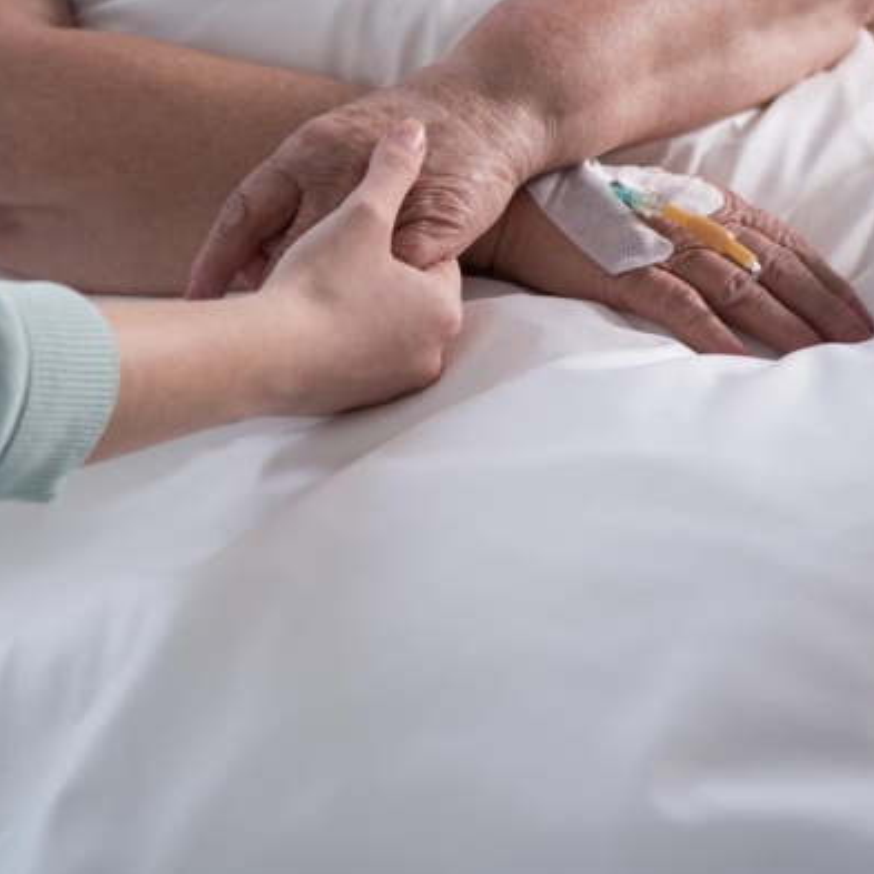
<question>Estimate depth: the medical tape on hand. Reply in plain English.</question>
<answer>The range from the camera to the medical tape on hand is 1022 millimeters.</answer>
